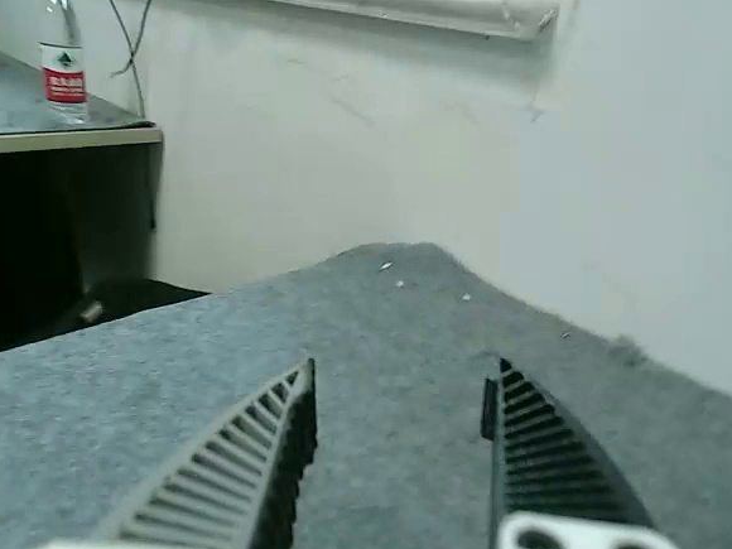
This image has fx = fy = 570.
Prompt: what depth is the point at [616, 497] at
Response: About 0.083 m.

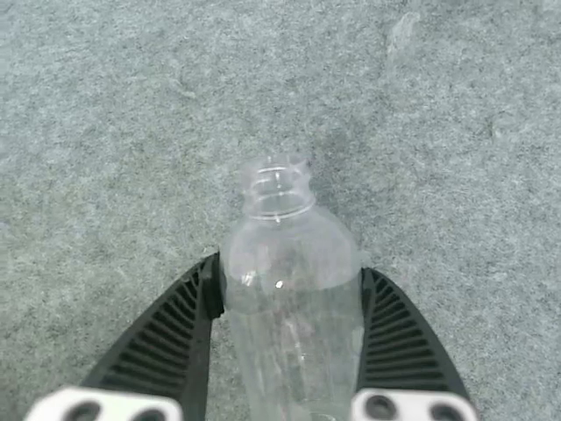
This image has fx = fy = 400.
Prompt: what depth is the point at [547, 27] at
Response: About 0.248 m.

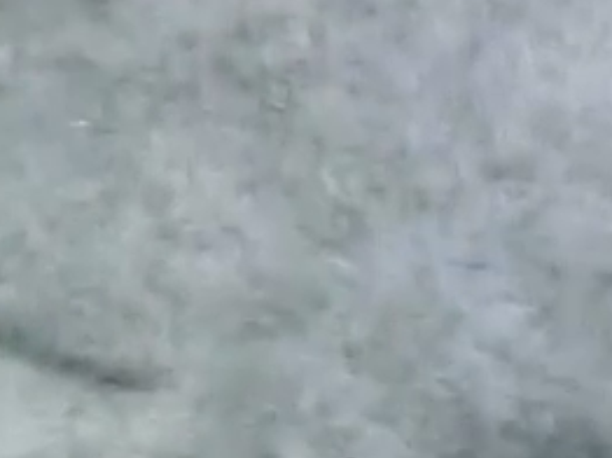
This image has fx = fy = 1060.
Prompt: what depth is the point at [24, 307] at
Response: About 0.162 m.

